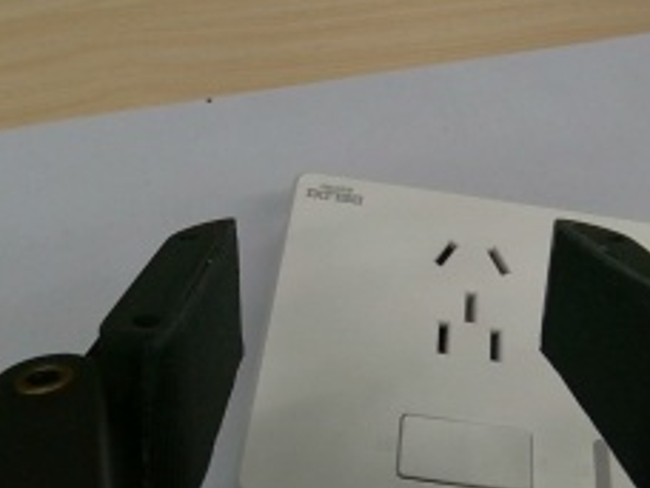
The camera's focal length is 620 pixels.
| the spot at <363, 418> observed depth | 13.6 centimeters |
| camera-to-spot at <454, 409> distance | 13.8 centimeters |
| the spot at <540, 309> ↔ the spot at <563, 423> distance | 2.8 centimeters |
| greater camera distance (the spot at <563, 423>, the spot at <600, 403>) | The spot at <563, 423> |
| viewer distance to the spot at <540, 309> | 15.1 centimeters |
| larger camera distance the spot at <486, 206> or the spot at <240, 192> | The spot at <240, 192> |
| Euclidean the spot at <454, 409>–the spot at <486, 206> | 5.7 centimeters |
